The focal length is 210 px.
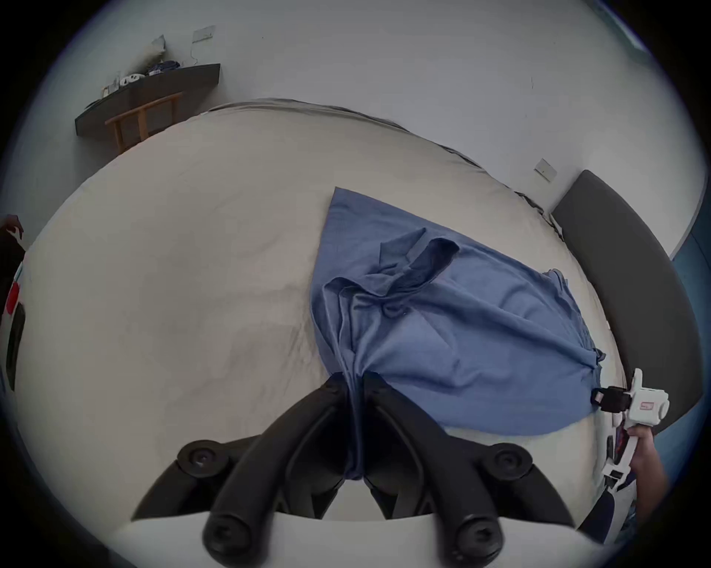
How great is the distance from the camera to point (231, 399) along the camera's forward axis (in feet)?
0.407

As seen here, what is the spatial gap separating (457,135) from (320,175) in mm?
998

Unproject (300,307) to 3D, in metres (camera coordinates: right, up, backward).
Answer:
(-0.050, -0.021, -0.186)

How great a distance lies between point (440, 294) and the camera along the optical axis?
21.1cm

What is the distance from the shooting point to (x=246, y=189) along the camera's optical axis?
0.264 meters

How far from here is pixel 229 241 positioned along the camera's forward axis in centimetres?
20.4

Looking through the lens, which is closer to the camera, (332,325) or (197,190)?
(332,325)

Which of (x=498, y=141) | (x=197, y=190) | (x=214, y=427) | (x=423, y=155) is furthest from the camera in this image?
(x=498, y=141)

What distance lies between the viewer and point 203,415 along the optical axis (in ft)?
0.358

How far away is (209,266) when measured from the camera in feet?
0.592

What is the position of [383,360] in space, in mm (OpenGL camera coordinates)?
(21, -59, -156)

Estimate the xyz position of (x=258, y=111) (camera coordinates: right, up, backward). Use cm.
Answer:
(-36.9, 65.6, -56.1)

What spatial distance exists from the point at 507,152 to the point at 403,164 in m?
0.909

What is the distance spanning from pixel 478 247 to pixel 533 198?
1.258m

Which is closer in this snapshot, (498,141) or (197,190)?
(197,190)

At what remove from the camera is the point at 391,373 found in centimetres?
15.5

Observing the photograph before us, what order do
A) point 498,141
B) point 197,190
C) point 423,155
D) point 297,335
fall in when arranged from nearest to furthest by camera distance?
point 297,335
point 197,190
point 423,155
point 498,141

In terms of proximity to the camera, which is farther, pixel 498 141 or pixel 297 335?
pixel 498 141

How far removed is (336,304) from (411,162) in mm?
539

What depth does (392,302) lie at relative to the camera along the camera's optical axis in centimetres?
19.3

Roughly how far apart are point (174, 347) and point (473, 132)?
4.423 ft

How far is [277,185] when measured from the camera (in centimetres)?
28.7

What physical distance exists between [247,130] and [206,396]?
2.014 ft
